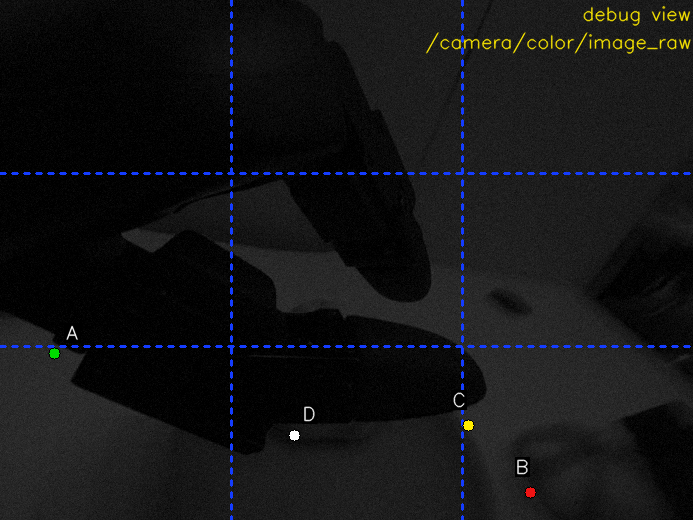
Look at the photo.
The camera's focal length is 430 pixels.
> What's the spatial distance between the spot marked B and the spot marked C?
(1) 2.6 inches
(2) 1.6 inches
1
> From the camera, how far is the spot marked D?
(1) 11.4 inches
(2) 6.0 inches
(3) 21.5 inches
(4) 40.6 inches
1
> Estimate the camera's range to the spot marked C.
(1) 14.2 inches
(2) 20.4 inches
1
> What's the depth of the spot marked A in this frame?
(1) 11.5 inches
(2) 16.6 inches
1
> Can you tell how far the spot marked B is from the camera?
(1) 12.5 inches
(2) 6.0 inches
1
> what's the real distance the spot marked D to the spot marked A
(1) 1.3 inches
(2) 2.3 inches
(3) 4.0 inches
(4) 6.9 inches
4
